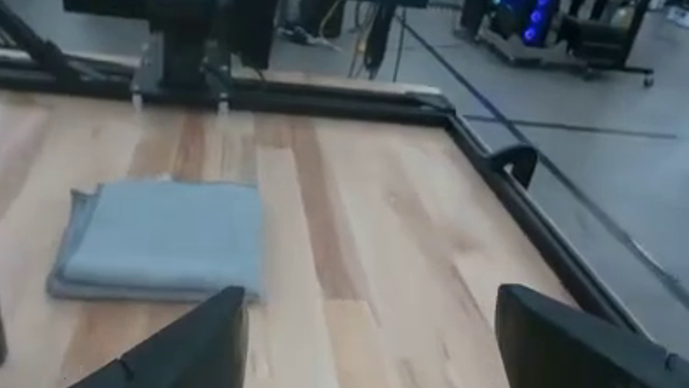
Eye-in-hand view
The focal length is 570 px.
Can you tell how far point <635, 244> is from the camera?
247.3cm.
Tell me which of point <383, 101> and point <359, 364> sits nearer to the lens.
Point <359, 364>.
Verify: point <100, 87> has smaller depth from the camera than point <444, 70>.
Yes.
